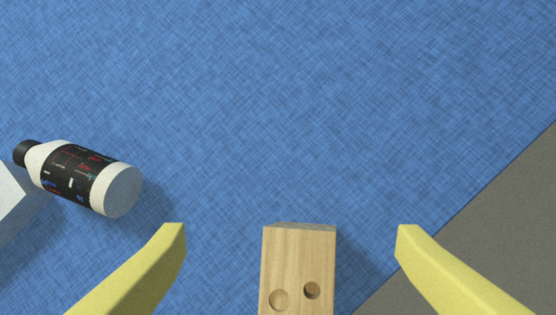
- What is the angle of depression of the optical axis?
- 77 degrees
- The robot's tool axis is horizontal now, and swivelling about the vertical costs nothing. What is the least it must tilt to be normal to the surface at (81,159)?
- 49 degrees
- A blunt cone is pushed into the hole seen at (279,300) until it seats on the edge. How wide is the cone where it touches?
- 15mm
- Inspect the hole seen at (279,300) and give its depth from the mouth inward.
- 4mm
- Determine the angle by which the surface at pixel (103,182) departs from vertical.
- 76 degrees
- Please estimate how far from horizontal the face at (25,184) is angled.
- 90 degrees
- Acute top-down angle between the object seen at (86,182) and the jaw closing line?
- 19 degrees
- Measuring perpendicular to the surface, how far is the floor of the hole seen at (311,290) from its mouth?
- 13mm
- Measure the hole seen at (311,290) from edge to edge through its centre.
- 12mm
